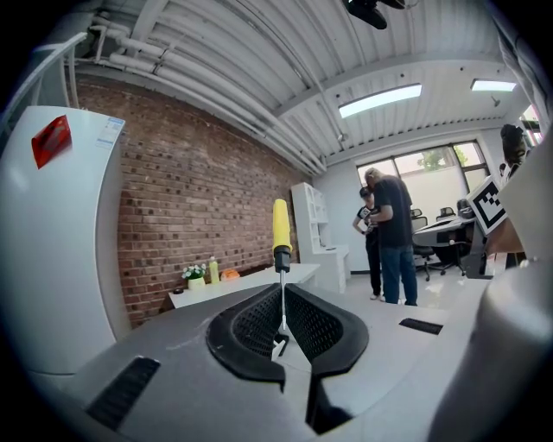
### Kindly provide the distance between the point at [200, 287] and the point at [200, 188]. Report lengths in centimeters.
roughly 81.4 centimeters

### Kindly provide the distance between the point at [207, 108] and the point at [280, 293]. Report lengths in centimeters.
roughly 184.8 centimeters

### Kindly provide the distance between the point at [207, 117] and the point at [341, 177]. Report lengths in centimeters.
roughly 279.5 centimeters

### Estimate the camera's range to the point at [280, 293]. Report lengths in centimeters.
I'd say 9.9 centimeters.

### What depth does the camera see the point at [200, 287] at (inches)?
Roughly 31.9 inches.

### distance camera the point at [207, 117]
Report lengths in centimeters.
Roughly 113.8 centimeters.

